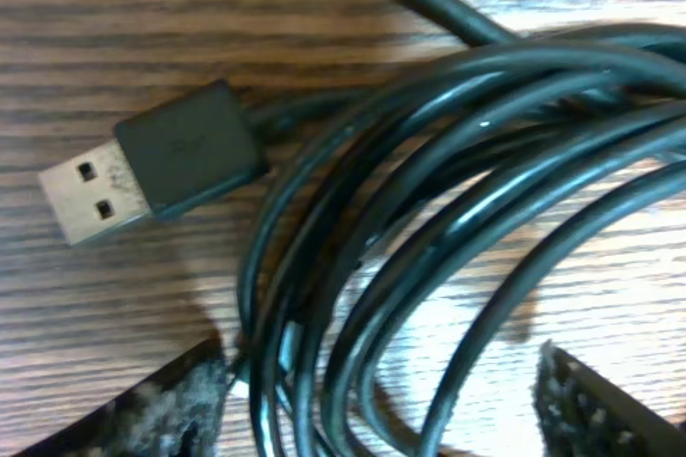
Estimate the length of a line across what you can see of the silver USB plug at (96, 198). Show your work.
Physical span: about 1.3 cm
Edges: (77, 157), (111, 231)
Apparent span = sqrt((111 - 77)^2 + (231 - 157)^2) = 81 px
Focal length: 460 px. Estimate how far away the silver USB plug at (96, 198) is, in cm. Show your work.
Distance from the camera = focal length * physical span / apparent span = 460 * 1.3 / 81 = 7.4 cm
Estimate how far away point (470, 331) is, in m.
0.080
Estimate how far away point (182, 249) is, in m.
0.084
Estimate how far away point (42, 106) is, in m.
0.071
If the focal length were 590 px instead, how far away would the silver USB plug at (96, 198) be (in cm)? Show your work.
Distance from the camera = focal length * physical span / apparent span = 590 * 1.3 / 81 = 9.5 cm
